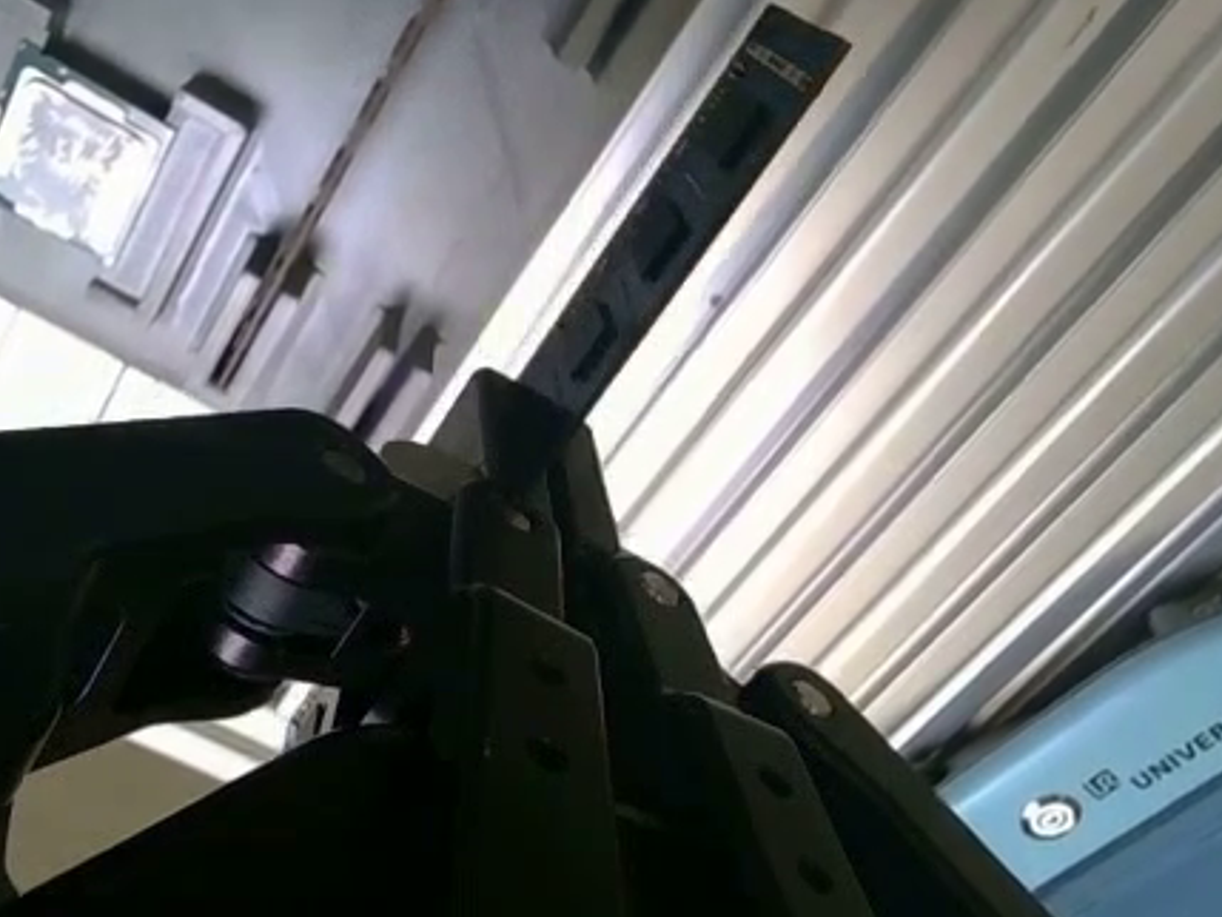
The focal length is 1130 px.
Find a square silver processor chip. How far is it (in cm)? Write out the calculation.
Position in the image: (69, 158)
Endpoints: (32, 224), (104, 91)
Span in pixels = √((104 − 32)² + (224 − 91)²) = 151 px
True span ≈ 3.6 cm
Distance from the camera = focal length × true span / span in pixels = 1130 × 3.6 / 151 = 26.9 cm
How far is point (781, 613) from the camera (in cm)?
33.7
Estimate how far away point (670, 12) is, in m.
0.253
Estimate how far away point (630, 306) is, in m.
0.142
